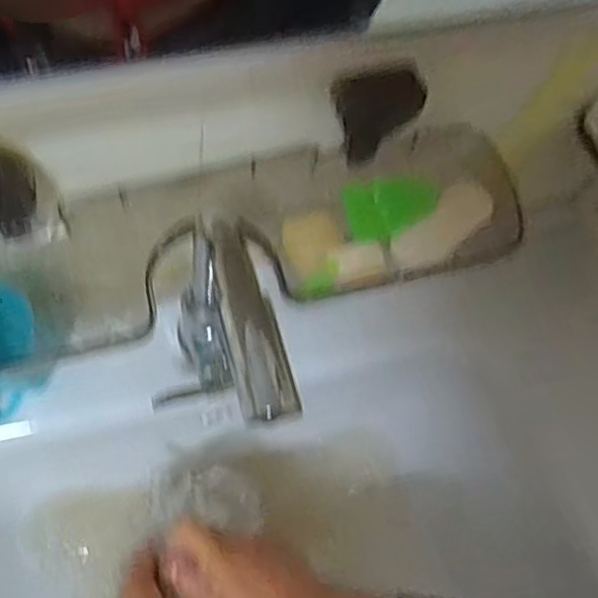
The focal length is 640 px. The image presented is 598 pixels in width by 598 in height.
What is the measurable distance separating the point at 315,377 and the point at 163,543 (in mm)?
274

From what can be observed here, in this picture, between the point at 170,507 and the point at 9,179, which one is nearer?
the point at 9,179

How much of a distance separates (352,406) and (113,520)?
0.271m

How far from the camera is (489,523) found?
0.640 metres

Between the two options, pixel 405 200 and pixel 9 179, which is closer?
pixel 9 179

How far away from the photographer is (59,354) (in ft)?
1.442

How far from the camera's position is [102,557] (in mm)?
597

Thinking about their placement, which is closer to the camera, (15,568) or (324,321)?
(15,568)

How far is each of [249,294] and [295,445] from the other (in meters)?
0.369

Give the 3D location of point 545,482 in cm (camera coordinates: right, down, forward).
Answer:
(21.7, 16.8, 63.6)

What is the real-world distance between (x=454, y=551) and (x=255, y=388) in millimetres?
409

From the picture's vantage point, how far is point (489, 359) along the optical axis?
665 mm

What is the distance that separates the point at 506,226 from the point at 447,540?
0.314 m

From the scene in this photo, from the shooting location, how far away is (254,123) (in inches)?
21.04

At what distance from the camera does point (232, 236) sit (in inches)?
14.00

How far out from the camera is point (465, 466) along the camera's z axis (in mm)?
657

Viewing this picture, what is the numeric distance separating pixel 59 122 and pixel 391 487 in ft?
1.561

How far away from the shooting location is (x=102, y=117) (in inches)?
21.62

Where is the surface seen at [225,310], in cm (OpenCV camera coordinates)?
(-4.1, 0.7, 33.9)

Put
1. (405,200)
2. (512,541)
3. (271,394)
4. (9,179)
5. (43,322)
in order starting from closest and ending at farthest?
(271,394), (9,179), (43,322), (405,200), (512,541)

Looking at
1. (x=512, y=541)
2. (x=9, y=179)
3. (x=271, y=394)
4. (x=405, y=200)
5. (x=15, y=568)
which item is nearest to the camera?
(x=271, y=394)

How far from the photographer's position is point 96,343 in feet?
1.452

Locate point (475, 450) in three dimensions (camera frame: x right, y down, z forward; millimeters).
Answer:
(163, 146, 656)
